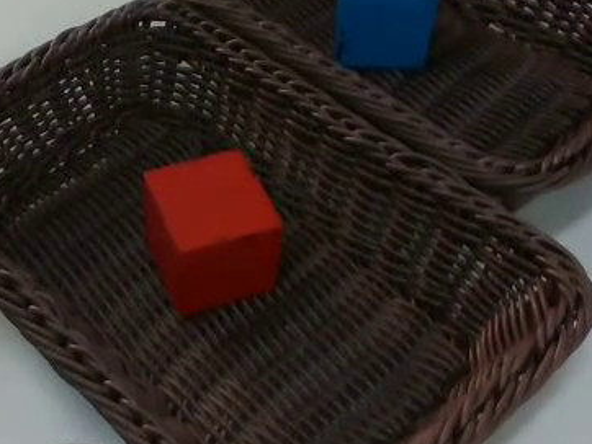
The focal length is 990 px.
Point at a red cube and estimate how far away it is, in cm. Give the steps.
Pixel: (213, 230)
Endpoints: (192, 160), (236, 301)
Span in the image = sqrt((236 - 192)**2 + (301 - 160)**2) = 148 px
Real span ~ 6.8 cm
Depth = focal length * real span / span in the image = 990 * 6.8 / 148 = 45.5 cm
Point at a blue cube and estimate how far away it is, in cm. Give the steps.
Pixel: (388, 4)
Endpoints: (337, 4), (437, 4)
Span in the image = 437 - 337 = 100 px
Real span ~ 5.2 cm
Depth = focal length * real span / span in the image = 990 * 5.2 / 100 = 51.5 cm
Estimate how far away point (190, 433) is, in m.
0.41
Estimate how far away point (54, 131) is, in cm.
53.1
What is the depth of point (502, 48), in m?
0.58
